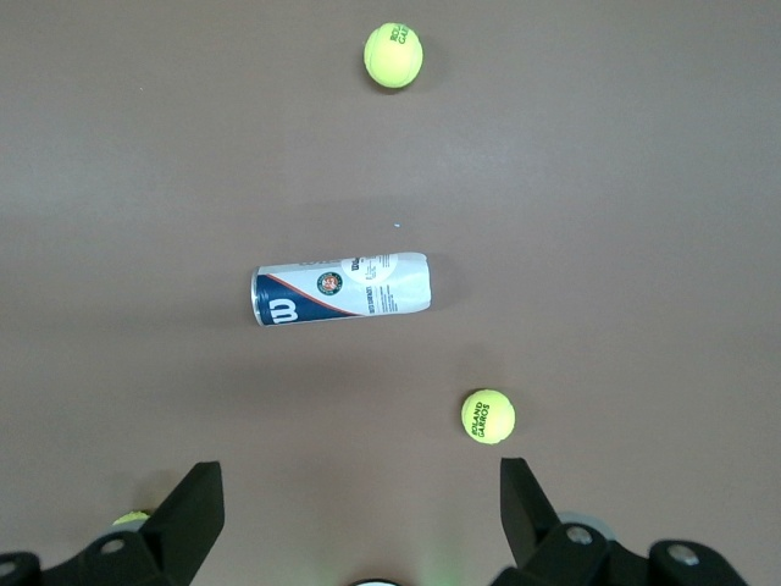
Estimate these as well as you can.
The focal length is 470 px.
Q: Is the tennis ball at 394,49 slimmer than 2.1 in?
A: no
Q: Looking at the gripper camera image, is the can at 386,283 wider than 1.3 in?
A: yes
Q: Tell me the move, in the camera's own directions (left/right, up/down, forward/back), that brings the tennis ball at 394,49 to where the can at 386,283 is. Give it in inches.
A: 0.4 in left, 10.3 in down and 1.2 in forward
